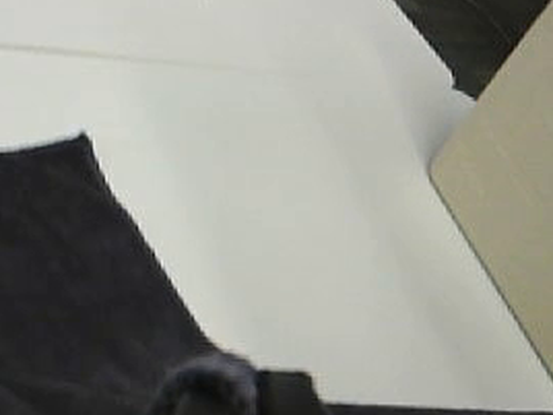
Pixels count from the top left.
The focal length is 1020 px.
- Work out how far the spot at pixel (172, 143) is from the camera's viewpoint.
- 65.5 cm
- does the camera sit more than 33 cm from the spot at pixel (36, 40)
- yes
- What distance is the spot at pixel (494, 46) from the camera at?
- 321.2 cm
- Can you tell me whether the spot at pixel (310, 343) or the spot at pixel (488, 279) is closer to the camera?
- the spot at pixel (310, 343)
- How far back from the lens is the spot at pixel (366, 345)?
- 62.0 cm
